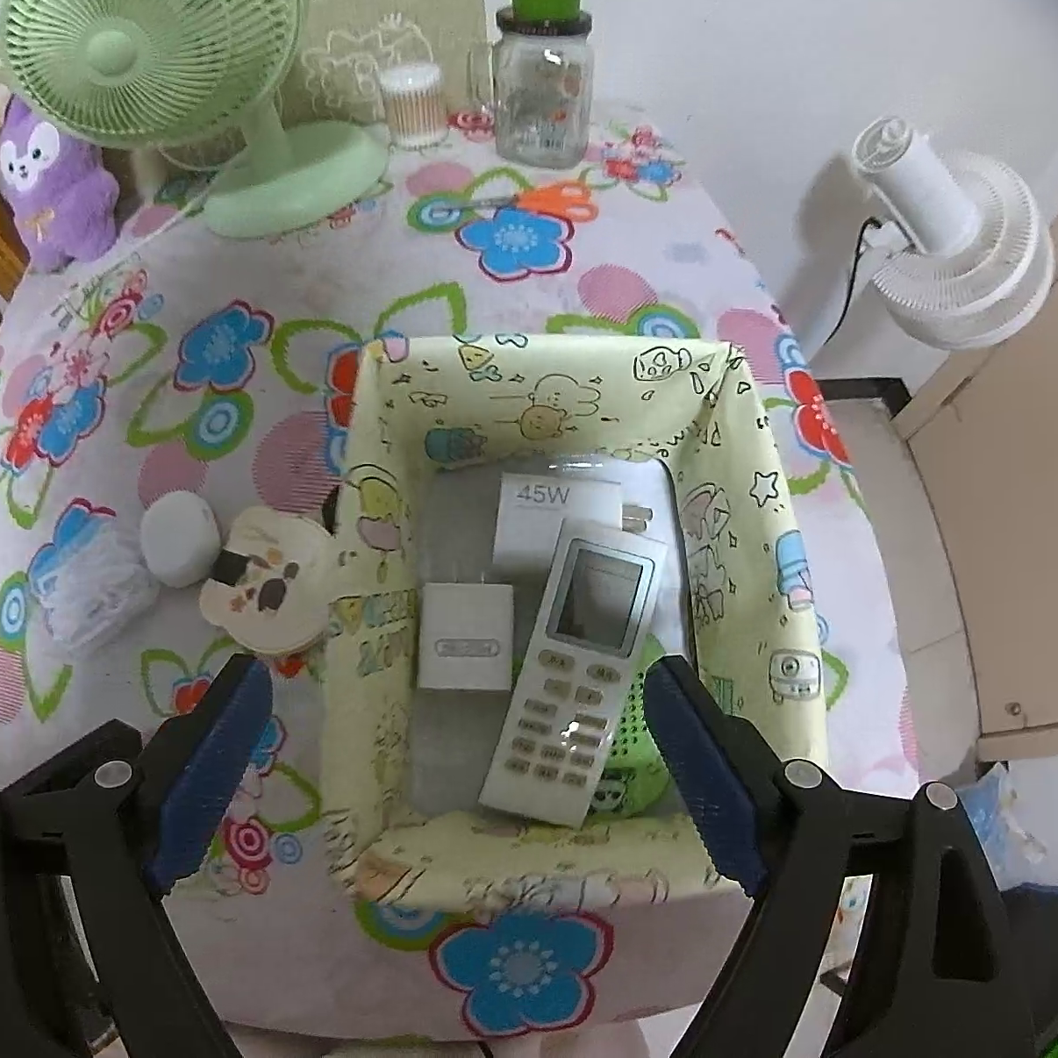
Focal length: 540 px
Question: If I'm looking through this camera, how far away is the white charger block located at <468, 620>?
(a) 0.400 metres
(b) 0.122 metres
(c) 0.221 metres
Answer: c

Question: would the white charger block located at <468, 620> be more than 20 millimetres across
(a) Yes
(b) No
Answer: a

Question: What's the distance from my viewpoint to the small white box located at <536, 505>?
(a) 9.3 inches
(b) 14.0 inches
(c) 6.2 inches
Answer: a

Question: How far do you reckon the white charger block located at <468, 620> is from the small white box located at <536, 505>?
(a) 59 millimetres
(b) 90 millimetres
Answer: a

